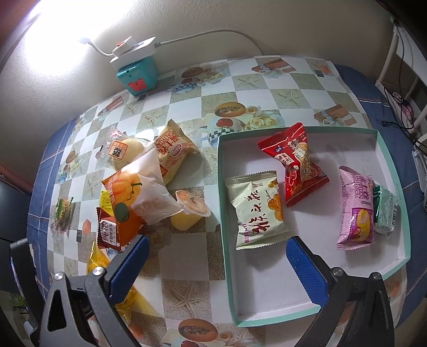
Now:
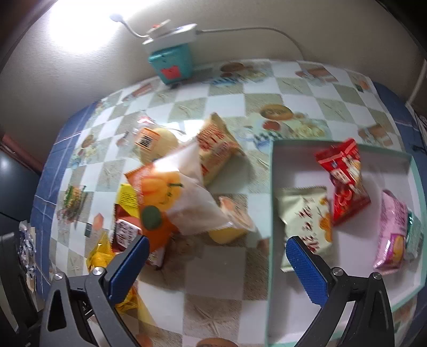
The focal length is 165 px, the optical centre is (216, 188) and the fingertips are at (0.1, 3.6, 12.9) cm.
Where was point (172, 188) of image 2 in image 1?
[133, 187]
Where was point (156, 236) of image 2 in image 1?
[128, 228]
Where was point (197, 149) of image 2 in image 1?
[156, 153]
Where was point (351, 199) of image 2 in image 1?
[298, 179]
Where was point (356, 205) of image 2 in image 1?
[309, 185]
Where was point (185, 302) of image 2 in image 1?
[162, 287]
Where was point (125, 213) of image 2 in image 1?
[106, 214]
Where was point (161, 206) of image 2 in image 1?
[127, 202]
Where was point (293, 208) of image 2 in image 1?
[242, 193]
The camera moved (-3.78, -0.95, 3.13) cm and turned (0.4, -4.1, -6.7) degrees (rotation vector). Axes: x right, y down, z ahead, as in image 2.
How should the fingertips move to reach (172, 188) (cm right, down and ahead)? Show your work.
In image 1: (133, 187)
Lens distortion: too large to triangulate
Depth by eye ~ 13.1 cm
Right of the camera = (x - centre x) * depth / focal length = (172 - 216) * 13.1 / 165 = -3.5 cm
Down from the camera = (y - centre y) * depth / focal length = (188 - 188) * 13.1 / 165 = 0.0 cm
Offset = (right, down, depth) - fingertips = (-3.5, 0.0, 13.1) - (0.1, 3.6, 12.9) = (-3.6, -3.6, 0.2) cm
Between the fingers? no
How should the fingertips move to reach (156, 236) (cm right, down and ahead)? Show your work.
In image 1: (128, 228)
Lens distortion: large, but it mostly cancels out here
Without the rotation = (128, 228) rotated by (-0.4, 4.1, 6.7) degrees = (139, 218)
Shift in y = 218 - 236 = -18 px
Pixels from centre = 218 - 188 = 30 px
Depth = (focal length * move down - pixels from centre * move ahead) / shift = (165 * (-0.95) - 30 * 3.13) / (-18) = (-156.75 - 93.9) / (-18) = -250.65 / (-18) = 13.9 cm
Right of the camera ~ -5.4 cm
Down from the camera ~ 4.4 cm
Offset = (right, down, depth) - fingertips = (-5.4, 4.4, 13.9) - (0.1, 3.6, 12.9) = (-5.5, 0.8, 1.0) cm
Between the fingers? no
